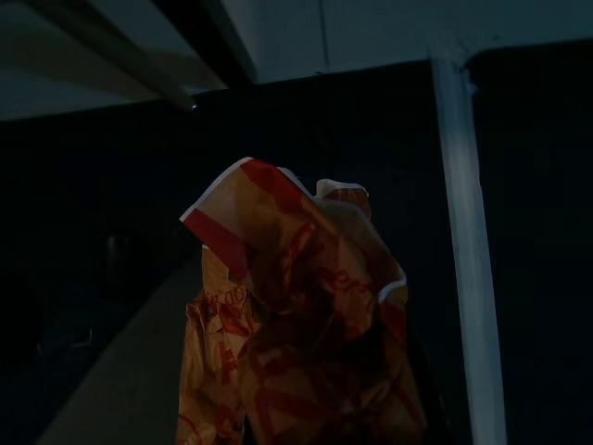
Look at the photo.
the spot at column 211, row 217 distance to camera: 8 cm
the spot at column 243, row 207 vs the spot at column 308, row 16 nearer camera: the spot at column 243, row 207
3D dist the spot at column 447, row 246 to the spot at column 243, row 207: 59 cm
straight-line distance the spot at column 211, row 217 to the spot at column 308, row 16: 66 cm
proximity winner the spot at column 309, row 422 vs the spot at column 478, row 206: the spot at column 309, row 422
the spot at column 476, row 213 distance from lens: 60 cm
distance camera to the spot at column 447, row 246: 60 cm
